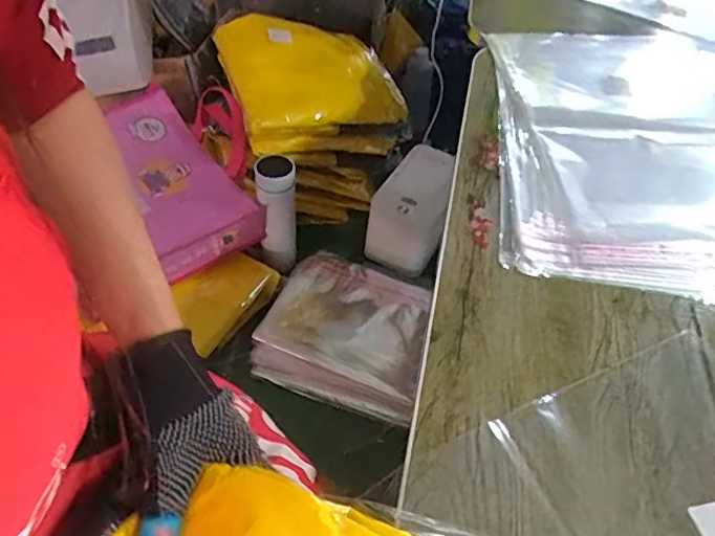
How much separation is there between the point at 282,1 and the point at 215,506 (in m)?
1.002

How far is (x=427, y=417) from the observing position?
41.4 cm

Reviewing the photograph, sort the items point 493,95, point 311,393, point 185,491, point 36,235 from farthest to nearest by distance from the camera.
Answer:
point 311,393 > point 493,95 > point 185,491 > point 36,235

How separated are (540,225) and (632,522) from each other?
0.862 ft

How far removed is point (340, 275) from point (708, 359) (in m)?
0.653

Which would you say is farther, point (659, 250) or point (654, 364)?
point (659, 250)

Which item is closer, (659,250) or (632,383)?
(632,383)

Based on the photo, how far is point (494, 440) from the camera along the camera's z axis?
1.323ft

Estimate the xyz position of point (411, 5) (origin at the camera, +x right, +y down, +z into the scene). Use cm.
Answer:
(10.8, -52.7, 117.9)

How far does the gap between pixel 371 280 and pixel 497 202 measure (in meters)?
0.499

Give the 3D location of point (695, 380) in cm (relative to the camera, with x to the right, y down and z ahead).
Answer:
(26.2, 8.7, 45.6)

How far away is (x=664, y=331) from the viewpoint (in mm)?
485

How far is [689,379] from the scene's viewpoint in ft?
1.496

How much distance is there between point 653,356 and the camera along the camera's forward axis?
0.467 metres

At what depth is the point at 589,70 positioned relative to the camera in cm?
74.7

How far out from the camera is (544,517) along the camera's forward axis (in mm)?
370

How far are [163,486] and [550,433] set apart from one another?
25.8 cm

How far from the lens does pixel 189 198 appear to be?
96.3cm

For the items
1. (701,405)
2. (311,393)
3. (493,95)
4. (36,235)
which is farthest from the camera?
(311,393)

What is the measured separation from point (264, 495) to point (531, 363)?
23.3 centimetres

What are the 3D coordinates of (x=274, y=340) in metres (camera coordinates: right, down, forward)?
(-0.132, 0.116, 0.934)

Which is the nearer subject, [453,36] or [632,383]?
[632,383]

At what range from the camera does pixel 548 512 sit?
373mm
